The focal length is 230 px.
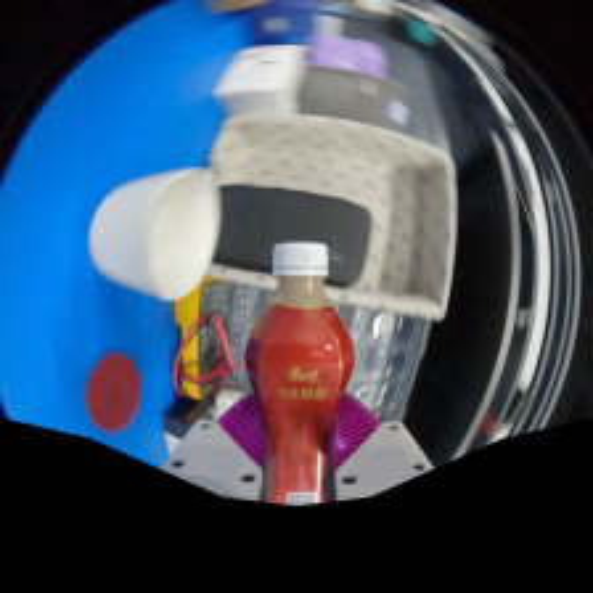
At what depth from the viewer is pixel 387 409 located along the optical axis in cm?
36.7

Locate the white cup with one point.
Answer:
[152, 231]

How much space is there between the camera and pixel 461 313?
0.34 meters

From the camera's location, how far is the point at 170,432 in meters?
0.25

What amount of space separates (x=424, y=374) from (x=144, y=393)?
0.52m

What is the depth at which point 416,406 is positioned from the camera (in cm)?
42.2

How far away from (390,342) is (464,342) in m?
0.14

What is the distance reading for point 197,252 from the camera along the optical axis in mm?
175

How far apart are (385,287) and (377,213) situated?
118mm

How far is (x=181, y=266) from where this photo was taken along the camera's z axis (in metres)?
0.17

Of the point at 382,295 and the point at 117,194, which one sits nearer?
the point at 117,194

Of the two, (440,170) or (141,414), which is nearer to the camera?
(141,414)

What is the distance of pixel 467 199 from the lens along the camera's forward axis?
1.097 feet

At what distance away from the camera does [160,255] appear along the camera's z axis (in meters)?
0.15

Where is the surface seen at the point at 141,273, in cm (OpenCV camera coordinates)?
(-8.9, -1.2, 10.9)

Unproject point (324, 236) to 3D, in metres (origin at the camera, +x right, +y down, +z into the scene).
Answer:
(0.031, -0.068, 0.265)

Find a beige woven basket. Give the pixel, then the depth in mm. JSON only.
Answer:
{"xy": [332, 165], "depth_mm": 336}

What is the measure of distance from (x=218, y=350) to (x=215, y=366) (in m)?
0.03

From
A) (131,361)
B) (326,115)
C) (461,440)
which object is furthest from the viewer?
(326,115)
